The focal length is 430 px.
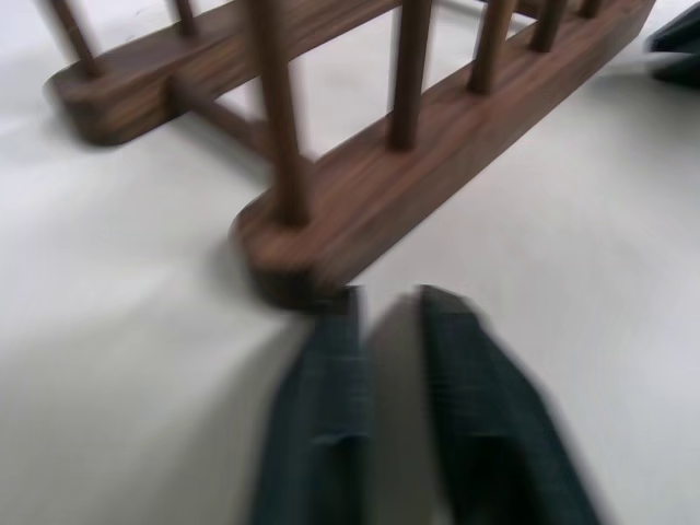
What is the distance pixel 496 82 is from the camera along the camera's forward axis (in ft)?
0.436

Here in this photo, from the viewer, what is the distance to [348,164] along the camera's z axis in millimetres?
112

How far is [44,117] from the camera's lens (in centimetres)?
15.7

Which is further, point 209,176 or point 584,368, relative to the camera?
point 209,176

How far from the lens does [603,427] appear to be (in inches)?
3.39

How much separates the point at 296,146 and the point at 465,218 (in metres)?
0.060

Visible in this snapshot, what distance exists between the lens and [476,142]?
0.406 feet

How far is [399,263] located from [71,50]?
12.1 cm

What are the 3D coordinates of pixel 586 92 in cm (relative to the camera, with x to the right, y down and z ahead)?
(9.1, -6.6, 16.3)

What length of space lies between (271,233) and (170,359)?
3.6cm

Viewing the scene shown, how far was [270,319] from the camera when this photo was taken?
10.4 cm

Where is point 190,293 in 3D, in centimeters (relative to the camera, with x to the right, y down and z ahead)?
(-4.0, 0.8, 10.7)

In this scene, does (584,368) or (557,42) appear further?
(557,42)

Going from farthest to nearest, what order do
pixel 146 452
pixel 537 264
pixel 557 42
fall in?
pixel 557 42 → pixel 537 264 → pixel 146 452

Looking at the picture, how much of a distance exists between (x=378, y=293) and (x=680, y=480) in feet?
0.230

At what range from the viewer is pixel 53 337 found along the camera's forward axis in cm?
10.0

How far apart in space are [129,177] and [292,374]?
0.099 metres

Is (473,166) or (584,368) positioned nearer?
(584,368)

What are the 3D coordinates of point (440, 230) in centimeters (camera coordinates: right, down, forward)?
(2.5, -0.9, 12.2)

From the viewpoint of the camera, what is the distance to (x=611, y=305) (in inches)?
4.14

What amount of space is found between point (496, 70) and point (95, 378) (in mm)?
131

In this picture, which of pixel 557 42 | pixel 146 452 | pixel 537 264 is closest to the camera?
pixel 146 452

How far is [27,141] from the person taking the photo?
0.485 ft
